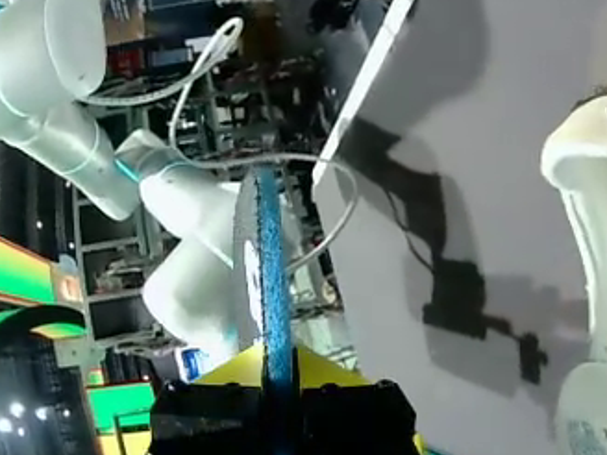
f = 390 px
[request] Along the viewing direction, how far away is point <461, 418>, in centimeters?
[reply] Around 47.8 cm.
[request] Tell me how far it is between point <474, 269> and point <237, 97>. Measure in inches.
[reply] 103.1 in
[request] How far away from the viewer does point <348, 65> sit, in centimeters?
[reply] It's 225.4 cm away.
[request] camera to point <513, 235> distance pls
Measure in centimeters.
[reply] Roughly 34.4 cm from the viewpoint.
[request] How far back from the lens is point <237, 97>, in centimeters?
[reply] 274.0 cm.
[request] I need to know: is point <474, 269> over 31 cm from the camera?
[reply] Yes.
